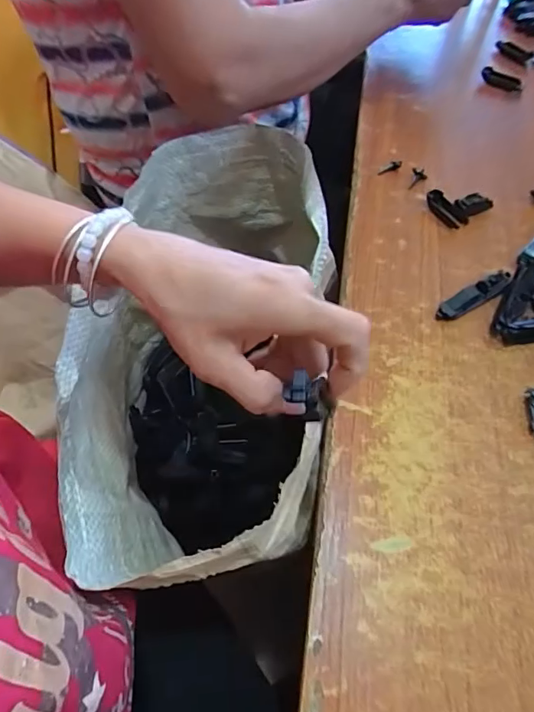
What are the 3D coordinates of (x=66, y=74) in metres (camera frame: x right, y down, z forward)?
(-0.216, -0.304, 0.506)

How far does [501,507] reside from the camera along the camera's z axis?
12.94 inches

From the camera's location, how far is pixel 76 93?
1.720ft

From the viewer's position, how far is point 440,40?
2.193ft

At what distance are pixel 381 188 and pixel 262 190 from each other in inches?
5.10

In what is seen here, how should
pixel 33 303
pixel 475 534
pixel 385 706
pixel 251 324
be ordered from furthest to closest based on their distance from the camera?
1. pixel 33 303
2. pixel 475 534
3. pixel 385 706
4. pixel 251 324

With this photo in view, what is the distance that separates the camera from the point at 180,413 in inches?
22.70

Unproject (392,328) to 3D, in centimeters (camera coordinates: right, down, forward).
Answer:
(10.9, -2.4, 40.7)

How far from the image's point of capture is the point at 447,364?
0.390 meters

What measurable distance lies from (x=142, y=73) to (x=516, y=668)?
59.0cm

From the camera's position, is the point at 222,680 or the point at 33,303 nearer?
the point at 222,680

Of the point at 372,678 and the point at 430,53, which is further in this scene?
the point at 430,53

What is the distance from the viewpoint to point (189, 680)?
0.371m

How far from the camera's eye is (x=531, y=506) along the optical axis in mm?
330

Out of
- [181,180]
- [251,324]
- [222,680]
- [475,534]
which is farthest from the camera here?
[181,180]

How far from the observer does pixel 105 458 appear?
0.401m

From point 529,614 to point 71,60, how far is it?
0.630 metres

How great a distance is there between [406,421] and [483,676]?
165mm

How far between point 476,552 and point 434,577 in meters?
0.035

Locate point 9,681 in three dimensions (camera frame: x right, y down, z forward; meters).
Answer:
(-0.087, 0.110, 0.159)

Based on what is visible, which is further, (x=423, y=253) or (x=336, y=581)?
(x=423, y=253)

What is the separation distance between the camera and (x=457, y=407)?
0.370 meters

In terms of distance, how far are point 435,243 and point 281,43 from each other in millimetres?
227
